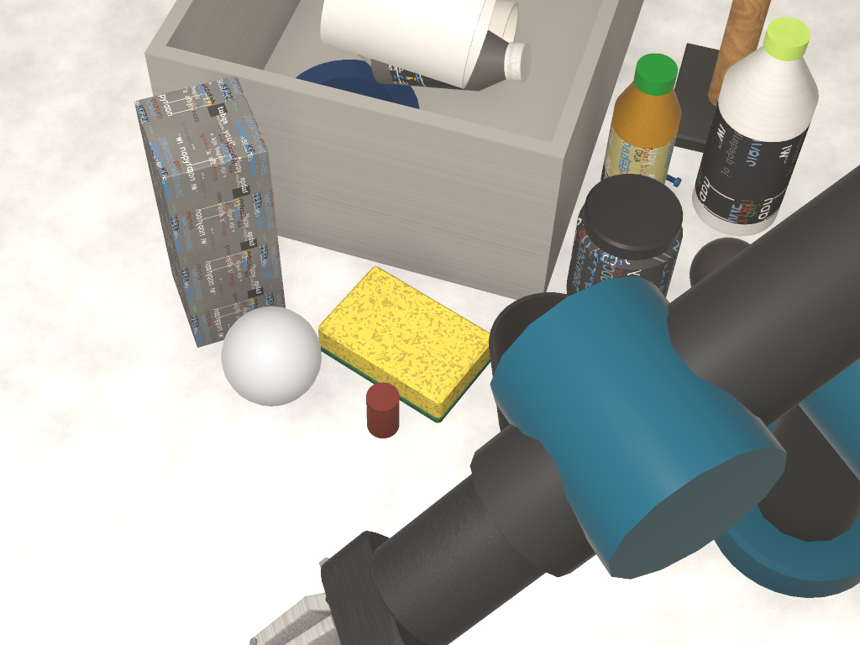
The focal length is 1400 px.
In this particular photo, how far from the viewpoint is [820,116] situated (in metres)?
1.18

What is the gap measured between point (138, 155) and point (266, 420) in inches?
10.83

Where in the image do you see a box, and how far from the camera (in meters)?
(213, 203), 0.912 meters

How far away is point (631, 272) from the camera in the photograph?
3.225 feet

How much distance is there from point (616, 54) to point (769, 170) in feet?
0.54

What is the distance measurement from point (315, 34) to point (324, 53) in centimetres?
2.4

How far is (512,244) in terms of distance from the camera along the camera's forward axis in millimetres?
1013

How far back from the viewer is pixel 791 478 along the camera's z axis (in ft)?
2.87

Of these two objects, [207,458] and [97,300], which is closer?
[207,458]

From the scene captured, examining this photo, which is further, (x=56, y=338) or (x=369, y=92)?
(x=369, y=92)

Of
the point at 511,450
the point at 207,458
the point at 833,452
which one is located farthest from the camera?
the point at 207,458

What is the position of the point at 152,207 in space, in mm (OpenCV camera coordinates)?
(-220, -91, 1109)

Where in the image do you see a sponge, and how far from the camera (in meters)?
(406,343), 1.005 meters

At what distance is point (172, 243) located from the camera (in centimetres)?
95.9

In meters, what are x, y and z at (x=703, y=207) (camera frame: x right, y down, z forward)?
(0.215, -0.090, 1.103)

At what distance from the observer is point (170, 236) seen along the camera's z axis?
3.156 ft

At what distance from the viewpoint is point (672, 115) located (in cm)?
102.6

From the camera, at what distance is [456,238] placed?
3.369 ft

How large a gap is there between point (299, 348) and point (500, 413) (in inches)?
5.75
